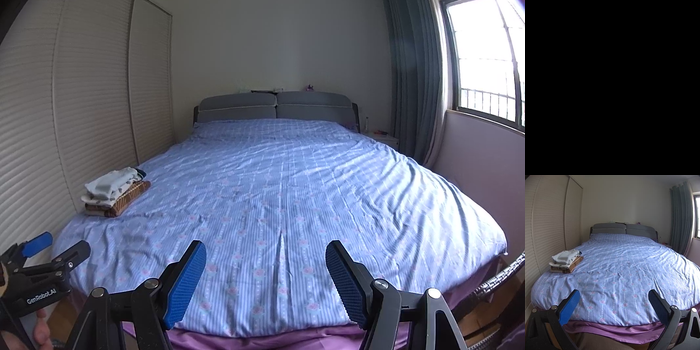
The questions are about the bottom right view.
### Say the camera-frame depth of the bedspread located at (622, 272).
Around 55.4 cm.

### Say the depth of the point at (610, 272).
Around 54.1 cm.

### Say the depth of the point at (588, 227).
Around 234.4 cm.

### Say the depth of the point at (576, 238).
Around 216.5 cm.

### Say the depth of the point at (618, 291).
Around 39.8 cm.

